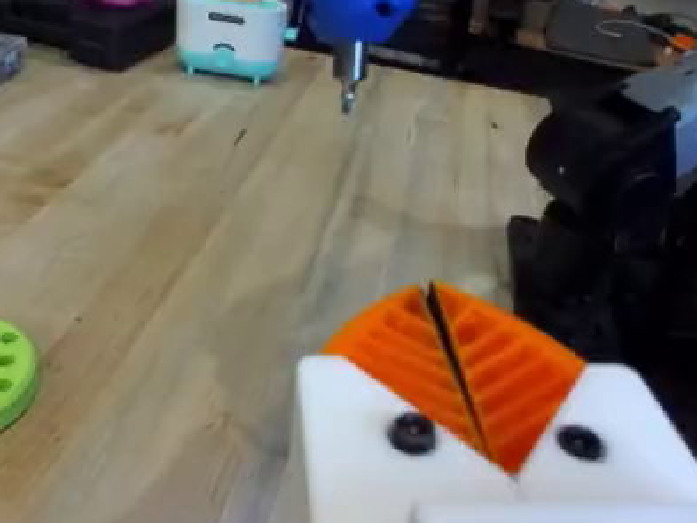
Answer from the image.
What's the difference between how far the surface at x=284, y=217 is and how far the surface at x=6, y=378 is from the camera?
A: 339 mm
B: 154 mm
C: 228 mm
C: 228 mm
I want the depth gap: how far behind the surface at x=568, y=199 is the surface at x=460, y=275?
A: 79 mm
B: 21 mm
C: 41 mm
A: 79 mm
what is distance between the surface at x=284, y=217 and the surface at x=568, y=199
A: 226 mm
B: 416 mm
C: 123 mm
A: 226 mm
